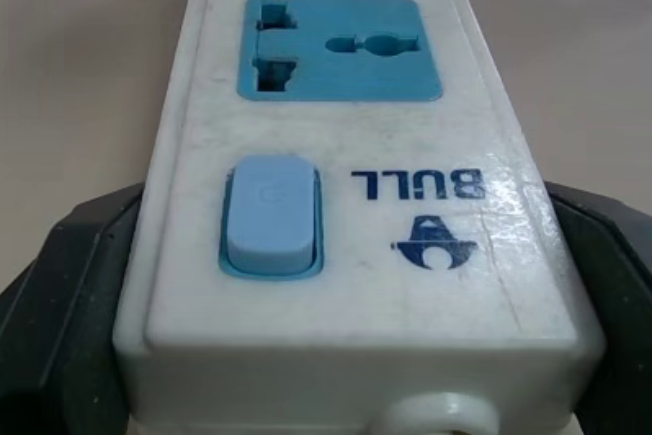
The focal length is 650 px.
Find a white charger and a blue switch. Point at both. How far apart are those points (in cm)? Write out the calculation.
White charger: pixel (355, 293), depth ≈ 7.5 cm
Blue switch: pixel (270, 237), depth ≈ 7.8 cm
Difference across the image ≈ 1.2 cm
Depth difference = 7.8 - 7.5 = 0.3 cm
Total distance = √(difference across the image² + depth difference²) = √(1.2² + 0.3²) = 1.2 cm
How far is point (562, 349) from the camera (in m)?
0.071
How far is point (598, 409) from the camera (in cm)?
7.5
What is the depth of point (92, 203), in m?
0.089
